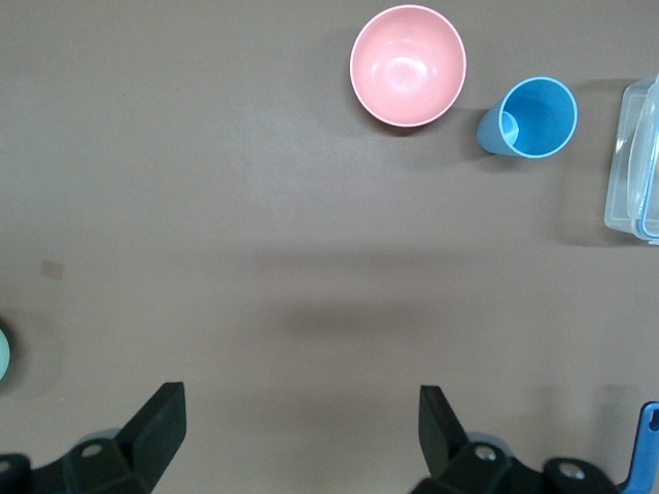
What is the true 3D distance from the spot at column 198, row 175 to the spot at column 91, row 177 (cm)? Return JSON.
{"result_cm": 14.6}
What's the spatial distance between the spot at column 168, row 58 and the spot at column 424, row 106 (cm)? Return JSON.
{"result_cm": 33.5}
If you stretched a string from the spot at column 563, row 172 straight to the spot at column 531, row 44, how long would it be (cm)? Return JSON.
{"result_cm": 17.0}
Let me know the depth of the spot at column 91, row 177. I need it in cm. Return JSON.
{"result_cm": 53.4}
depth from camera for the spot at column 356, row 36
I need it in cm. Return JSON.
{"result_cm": 50.8}
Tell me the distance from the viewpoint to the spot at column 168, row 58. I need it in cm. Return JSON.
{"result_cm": 51.2}
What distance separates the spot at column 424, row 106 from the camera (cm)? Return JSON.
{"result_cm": 49.6}
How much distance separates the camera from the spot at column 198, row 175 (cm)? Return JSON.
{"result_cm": 53.3}
